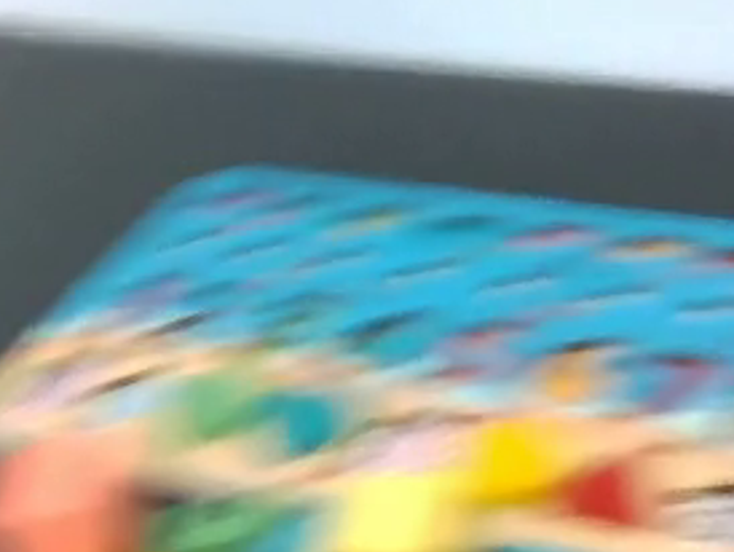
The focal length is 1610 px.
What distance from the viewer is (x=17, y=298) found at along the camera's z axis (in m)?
0.628

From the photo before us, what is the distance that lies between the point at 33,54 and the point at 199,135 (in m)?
0.153

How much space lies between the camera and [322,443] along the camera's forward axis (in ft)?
1.689

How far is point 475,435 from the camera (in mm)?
508

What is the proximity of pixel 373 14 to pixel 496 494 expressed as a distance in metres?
0.356

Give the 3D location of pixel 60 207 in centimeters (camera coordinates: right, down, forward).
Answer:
(-13.1, -2.9, 68.4)

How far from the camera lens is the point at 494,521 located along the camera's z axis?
471 millimetres

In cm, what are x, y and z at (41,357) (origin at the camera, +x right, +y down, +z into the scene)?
(-11.8, 3.0, 58.2)

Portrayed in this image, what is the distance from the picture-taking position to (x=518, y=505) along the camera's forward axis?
474 millimetres

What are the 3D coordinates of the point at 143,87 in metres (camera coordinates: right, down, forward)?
(-0.107, -0.091, 0.771)

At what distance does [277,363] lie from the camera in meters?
0.555

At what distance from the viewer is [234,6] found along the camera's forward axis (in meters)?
0.813

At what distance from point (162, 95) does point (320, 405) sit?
0.926ft

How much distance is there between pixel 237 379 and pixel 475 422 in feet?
0.285

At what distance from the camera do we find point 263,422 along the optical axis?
525 millimetres

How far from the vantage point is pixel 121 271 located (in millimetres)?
616
